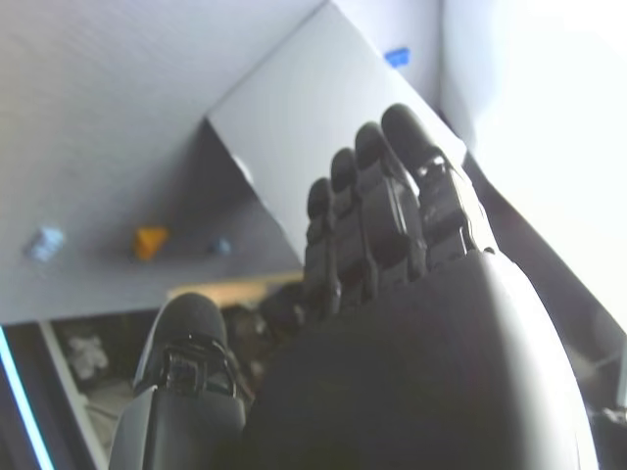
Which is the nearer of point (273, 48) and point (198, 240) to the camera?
point (273, 48)

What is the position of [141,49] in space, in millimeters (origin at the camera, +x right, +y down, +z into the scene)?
(-129, -133, 211)

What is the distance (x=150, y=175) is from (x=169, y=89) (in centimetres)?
9.5

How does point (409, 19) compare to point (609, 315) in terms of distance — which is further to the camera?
point (609, 315)

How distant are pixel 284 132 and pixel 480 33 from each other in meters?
0.242

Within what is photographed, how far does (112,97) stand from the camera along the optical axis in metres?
0.226

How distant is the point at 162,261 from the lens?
1.475ft

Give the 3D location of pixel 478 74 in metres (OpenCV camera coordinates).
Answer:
(0.170, -0.209, 0.382)

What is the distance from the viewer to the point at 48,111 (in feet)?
0.679

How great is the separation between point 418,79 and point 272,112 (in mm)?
262

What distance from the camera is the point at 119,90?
0.737 ft

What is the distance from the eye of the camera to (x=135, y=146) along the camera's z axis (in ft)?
0.890

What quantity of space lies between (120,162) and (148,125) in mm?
43

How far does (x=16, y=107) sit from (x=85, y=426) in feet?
1.942

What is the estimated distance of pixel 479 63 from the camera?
1.197 ft

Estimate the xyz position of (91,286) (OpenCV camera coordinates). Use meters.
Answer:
(-0.304, 0.045, 0.399)

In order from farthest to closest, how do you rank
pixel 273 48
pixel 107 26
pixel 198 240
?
pixel 198 240, pixel 273 48, pixel 107 26

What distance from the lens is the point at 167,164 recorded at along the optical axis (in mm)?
308

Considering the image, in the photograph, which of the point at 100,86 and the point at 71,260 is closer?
the point at 100,86

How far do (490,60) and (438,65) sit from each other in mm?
99

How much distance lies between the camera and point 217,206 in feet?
1.361

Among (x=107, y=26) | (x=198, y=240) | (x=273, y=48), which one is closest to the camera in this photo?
(x=107, y=26)

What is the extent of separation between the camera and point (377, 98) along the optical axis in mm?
237
